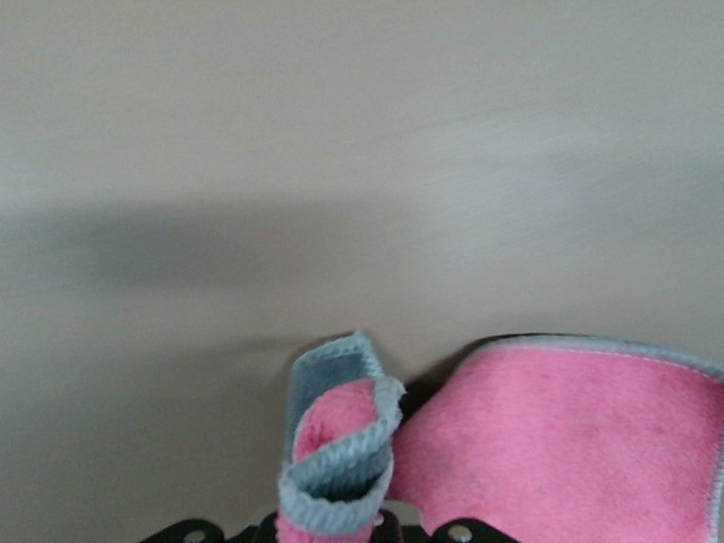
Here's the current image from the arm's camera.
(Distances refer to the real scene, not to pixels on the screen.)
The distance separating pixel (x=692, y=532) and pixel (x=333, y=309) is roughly 153 millimeters.
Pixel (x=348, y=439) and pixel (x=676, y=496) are 146 millimeters apart.
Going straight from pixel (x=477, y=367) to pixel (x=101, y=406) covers 133 millimeters.
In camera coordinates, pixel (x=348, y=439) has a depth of 105 millimeters.
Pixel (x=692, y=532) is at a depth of 180 millimeters.
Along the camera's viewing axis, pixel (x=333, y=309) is 185 millimeters out.
